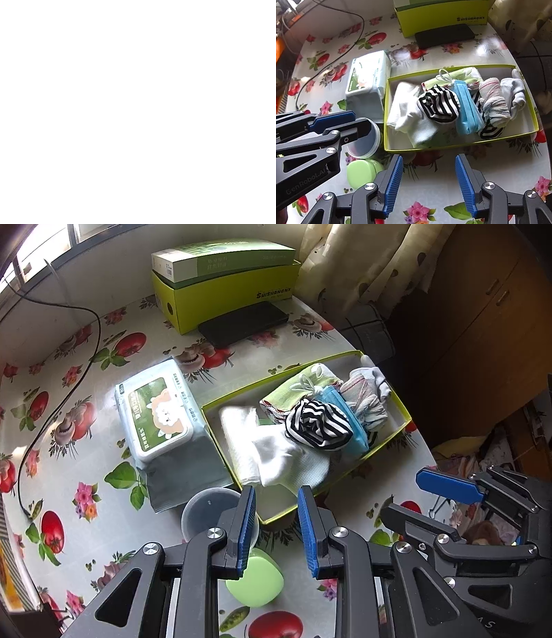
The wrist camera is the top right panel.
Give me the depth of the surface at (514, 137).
Depth: 20.1 cm.
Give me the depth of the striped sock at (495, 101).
Depth: 20.2 cm.
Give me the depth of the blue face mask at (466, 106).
Depth: 20.2 cm.
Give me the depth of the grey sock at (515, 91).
Depth: 21.4 cm.
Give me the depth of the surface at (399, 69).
Depth: 35.1 cm.
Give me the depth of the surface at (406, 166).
Depth: 25.4 cm.
